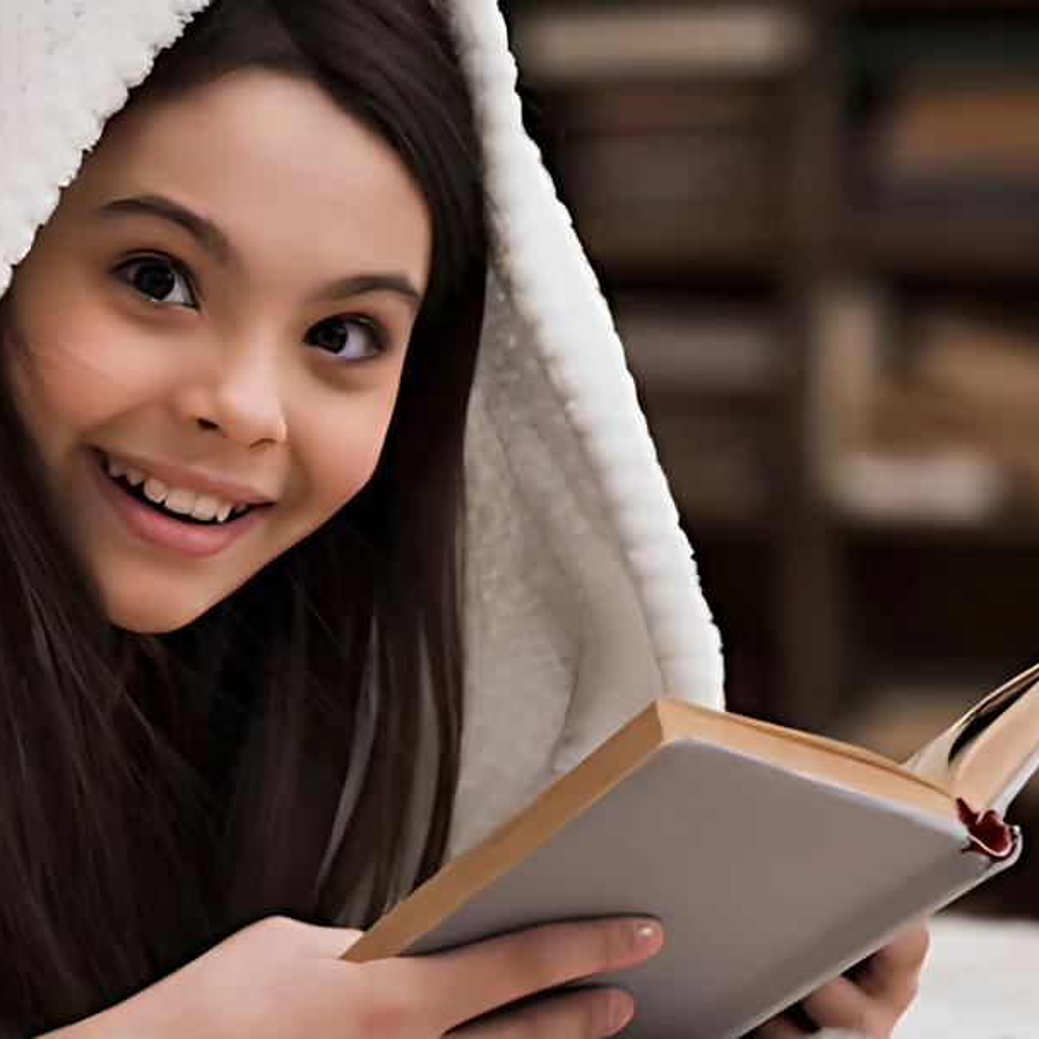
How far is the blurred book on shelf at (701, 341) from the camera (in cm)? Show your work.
Endpoints: (622, 340), (785, 347)
Physical size ≈ 8.9 cm
Size in pixels = √((785 − 622)² + (347 − 340)²) = 163 px
Focal length ≈ 3930 px
Distance from the camera = focal length × physical size / size in pixels = 3930 × 8.9 / 163 = 214.6 cm
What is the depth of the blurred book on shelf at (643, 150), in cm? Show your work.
Endpoints: (512, 42), (811, 42)
Physical size ≈ 16.0 cm
Size in pixels = 811 − 512 = 299 px
Distance from the camera = focal length × physical size / size in pixels = 3930 × 16.0 / 299 = 210.3 cm
